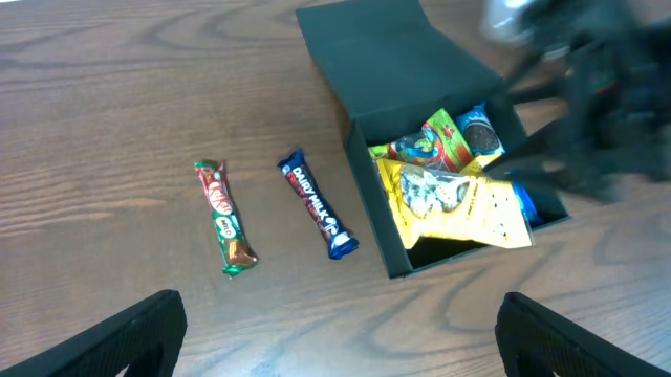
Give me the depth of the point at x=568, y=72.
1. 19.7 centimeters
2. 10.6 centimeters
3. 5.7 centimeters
1
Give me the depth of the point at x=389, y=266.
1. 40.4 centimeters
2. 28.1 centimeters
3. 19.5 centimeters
1
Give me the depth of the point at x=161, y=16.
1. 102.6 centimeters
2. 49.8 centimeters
2
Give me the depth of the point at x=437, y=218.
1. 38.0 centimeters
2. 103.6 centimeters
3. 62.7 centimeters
1
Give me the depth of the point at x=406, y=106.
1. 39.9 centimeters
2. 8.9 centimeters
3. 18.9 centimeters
1
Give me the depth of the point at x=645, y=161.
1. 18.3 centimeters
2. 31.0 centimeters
1
